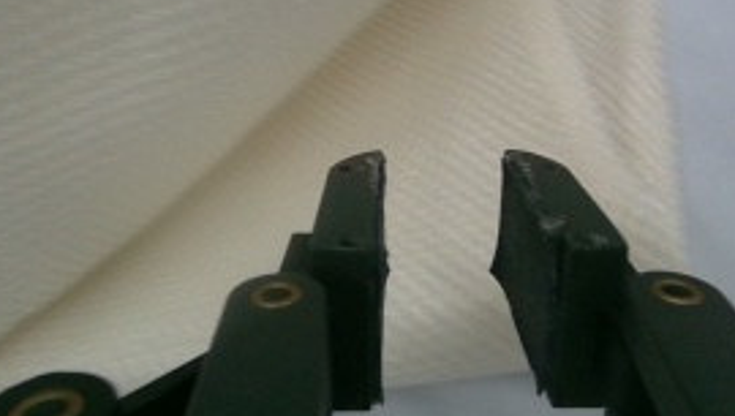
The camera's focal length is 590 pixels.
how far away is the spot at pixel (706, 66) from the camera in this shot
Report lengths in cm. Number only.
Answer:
18.7
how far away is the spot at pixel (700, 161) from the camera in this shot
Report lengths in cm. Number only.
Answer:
16.9
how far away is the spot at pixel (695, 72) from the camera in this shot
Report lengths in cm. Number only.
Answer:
18.6
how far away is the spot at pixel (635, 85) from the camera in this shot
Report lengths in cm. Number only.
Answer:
18.9
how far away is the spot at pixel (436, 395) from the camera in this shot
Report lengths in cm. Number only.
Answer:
15.3
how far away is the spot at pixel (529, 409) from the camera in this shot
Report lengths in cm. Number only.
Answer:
14.6
